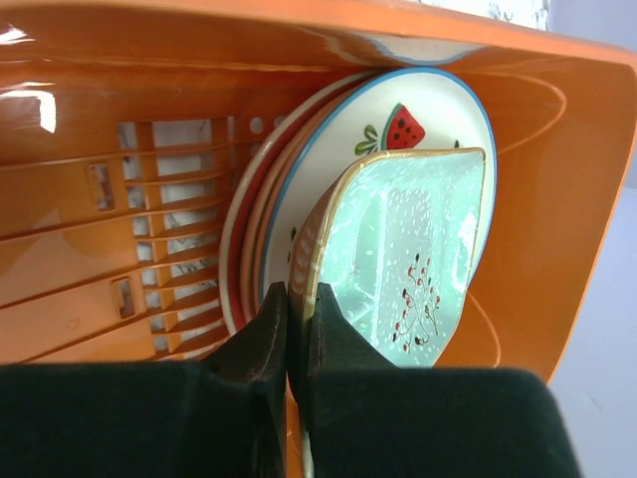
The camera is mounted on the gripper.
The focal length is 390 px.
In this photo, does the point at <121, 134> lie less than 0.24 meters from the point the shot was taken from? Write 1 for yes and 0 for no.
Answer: 1
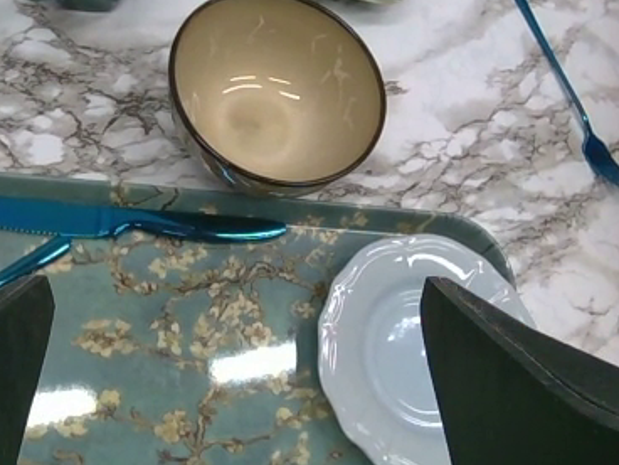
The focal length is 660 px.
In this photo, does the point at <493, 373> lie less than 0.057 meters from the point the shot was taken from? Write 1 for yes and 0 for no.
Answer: 0
